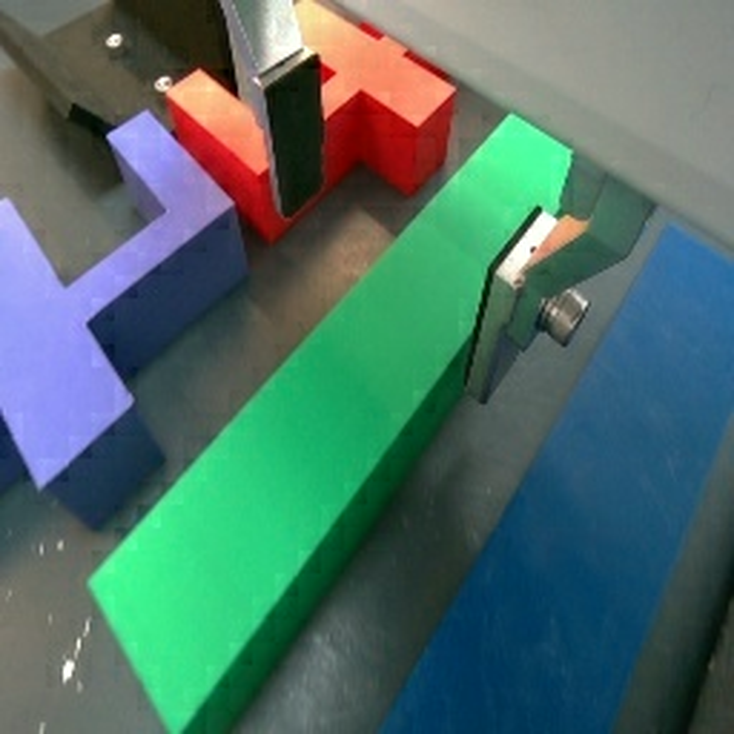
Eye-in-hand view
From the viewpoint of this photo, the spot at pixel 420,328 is 14.0 centimeters away.
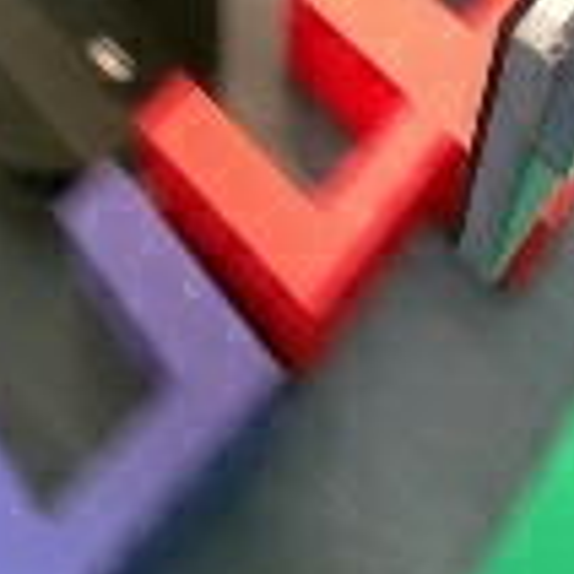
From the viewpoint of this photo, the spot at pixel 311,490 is 23.9 centimeters away.
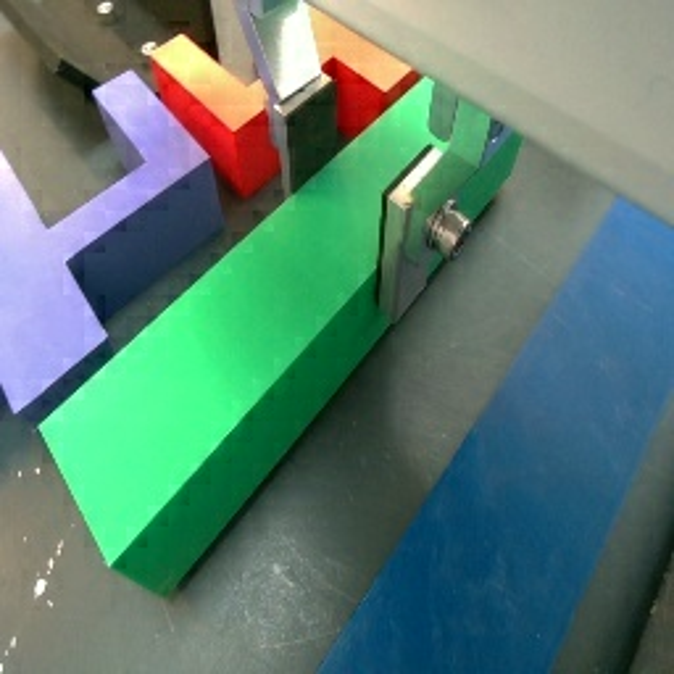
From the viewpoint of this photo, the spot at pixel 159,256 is 17.5 centimeters away.
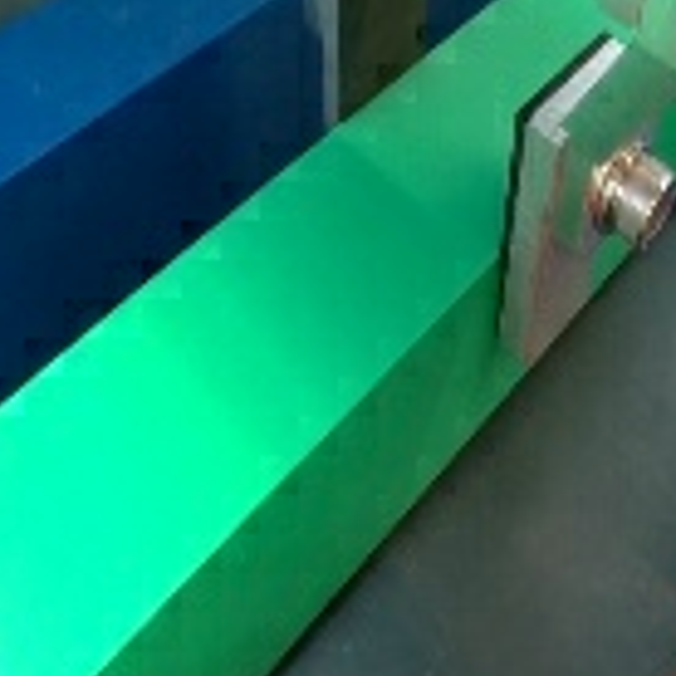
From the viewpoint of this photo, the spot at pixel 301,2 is 18.4 centimeters away.
